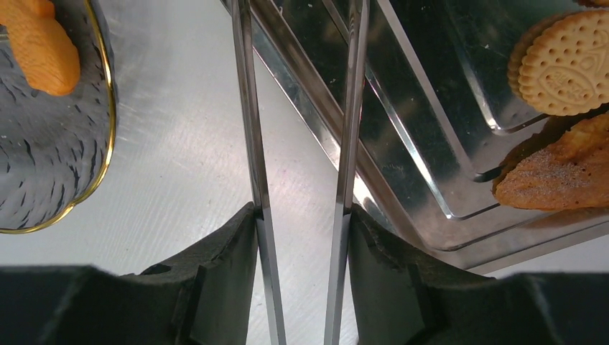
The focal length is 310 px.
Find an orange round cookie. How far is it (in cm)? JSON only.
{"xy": [563, 78], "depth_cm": 14.7}
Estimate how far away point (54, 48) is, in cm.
15.7
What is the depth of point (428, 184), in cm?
19.5
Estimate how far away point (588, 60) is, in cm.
14.2
